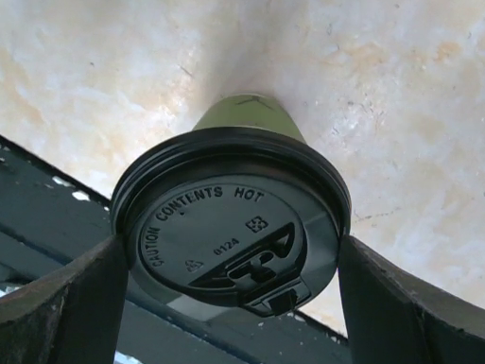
Edge to edge, the black lid spans 0.080 meters.
Relative to the camera, the black lid sits at a depth of 0.131 meters.
